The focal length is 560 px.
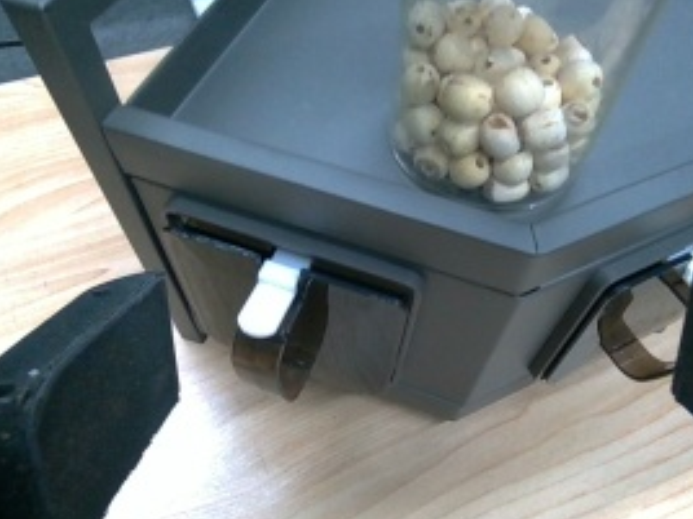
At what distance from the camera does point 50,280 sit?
0.955ft

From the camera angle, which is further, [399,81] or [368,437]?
[368,437]

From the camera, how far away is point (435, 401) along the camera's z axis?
0.736 feet

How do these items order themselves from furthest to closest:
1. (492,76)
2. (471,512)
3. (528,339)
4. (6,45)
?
1. (6,45)
2. (471,512)
3. (528,339)
4. (492,76)

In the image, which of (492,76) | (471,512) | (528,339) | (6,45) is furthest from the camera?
(6,45)

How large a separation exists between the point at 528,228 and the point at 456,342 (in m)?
0.06

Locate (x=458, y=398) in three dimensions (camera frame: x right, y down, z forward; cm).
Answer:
(4.3, 5.4, 21.4)

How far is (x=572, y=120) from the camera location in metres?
0.14

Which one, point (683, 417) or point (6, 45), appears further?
point (6, 45)

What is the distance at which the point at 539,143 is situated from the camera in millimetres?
140

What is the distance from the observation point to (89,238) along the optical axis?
12.07 inches

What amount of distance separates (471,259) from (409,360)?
0.07 m

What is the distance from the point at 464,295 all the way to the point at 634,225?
4.8cm

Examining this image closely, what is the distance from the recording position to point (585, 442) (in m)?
0.24

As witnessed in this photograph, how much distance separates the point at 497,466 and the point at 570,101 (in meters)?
0.16

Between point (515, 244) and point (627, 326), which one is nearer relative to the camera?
point (515, 244)

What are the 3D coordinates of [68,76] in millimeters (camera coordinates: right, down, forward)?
(-68, -45, 141)

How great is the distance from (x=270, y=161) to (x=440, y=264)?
2.04 inches

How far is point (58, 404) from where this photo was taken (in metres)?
0.07

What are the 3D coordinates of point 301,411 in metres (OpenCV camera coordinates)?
(-0.020, 0.068, 0.252)

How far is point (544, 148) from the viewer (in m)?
0.14

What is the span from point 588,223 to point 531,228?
0.59 inches

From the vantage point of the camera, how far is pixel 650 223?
0.482 ft
